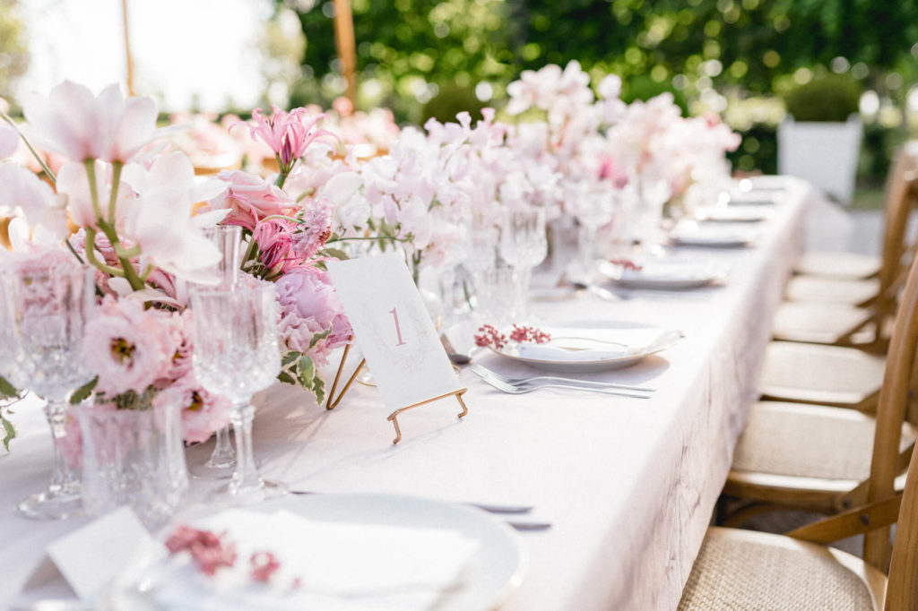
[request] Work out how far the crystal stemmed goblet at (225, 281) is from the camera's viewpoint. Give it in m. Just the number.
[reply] 1.16
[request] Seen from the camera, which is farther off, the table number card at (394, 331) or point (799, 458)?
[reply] point (799, 458)
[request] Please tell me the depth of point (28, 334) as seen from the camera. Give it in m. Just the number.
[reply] 1.06
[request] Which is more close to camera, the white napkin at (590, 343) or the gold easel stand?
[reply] gold easel stand
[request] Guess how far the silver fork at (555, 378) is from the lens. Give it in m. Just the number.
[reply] 1.39
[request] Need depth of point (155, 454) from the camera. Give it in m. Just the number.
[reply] 1.01
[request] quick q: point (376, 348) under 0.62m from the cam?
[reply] no
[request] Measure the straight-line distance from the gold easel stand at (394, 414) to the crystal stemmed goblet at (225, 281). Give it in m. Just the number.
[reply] 0.20
